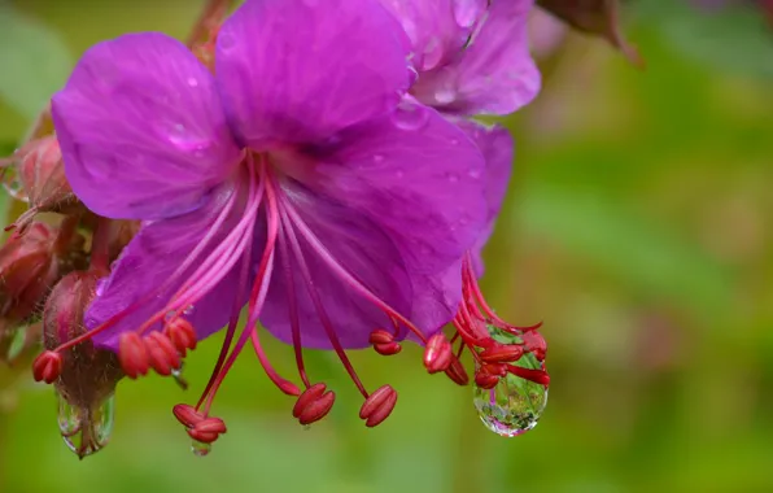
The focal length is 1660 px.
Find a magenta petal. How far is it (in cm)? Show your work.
Position in the image: (143, 129)
Edge pixels: (110, 40), (174, 214)
Span in pixels = √((174 − 110)² + (214 − 40)²) = 185 px
True span ≈ 1.2 cm
Distance from the camera = focal length × true span / span in pixels = 1660 × 1.2 / 185 = 10.8 cm
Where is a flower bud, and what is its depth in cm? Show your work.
Position in the image: (81, 366)
Edge pixels: (68, 274), (92, 452)
Span in pixels = √((92 − 68)² + (452 − 274)²) = 180 px
True span ≈ 1.2 cm
Distance from the camera = focal length × true span / span in pixels = 1660 × 1.2 / 180 = 11.1 cm
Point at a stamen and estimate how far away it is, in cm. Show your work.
Position in the image: (319, 304)
Edge pixels: (280, 210), (365, 397)
Span in pixels = √((365 − 280)² + (397 − 210)²) = 205 px
True span ≈ 1.4 cm
Distance from the camera = focal length × true span / span in pixels = 1660 × 1.4 / 205 = 11.3 cm
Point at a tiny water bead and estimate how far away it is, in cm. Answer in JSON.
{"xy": [86, 426], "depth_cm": 11.5}
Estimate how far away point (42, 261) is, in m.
0.118
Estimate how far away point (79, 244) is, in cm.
11.9
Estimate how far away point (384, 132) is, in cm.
11.0
